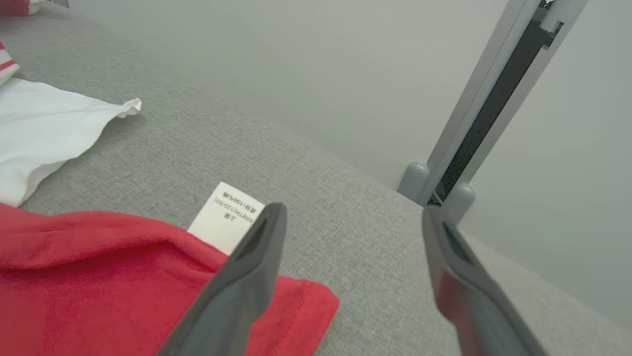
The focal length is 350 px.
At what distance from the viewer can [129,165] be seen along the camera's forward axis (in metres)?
0.241

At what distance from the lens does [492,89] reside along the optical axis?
1.580 feet

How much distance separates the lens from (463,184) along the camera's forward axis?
55.2 cm

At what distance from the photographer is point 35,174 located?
0.701 feet

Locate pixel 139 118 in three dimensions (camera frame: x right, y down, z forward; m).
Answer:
(-0.134, -0.045, 0.291)

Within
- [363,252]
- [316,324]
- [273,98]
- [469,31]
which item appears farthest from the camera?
[273,98]

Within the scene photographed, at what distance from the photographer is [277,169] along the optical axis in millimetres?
270

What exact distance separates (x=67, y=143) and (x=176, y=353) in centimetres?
21.7

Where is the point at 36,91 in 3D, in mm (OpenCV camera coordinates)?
(-211, -64, 294)

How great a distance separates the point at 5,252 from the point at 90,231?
0.103 feet

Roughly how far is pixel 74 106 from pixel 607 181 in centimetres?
59.9

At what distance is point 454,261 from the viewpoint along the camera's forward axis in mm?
82

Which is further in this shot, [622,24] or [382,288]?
[622,24]

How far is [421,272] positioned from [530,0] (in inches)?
15.84

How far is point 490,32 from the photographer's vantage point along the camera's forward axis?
1.482 ft

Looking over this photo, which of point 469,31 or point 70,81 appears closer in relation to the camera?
point 70,81

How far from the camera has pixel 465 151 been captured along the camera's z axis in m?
0.532

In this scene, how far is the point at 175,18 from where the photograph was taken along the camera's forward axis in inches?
30.20

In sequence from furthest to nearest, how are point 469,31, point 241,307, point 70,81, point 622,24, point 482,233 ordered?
point 482,233 → point 469,31 → point 622,24 → point 70,81 → point 241,307

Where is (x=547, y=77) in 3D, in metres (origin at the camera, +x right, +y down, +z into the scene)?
(0.304, -0.134, 0.437)

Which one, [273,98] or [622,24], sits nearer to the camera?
[622,24]

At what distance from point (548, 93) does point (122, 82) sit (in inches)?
19.32

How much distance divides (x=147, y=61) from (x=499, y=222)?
0.532 meters
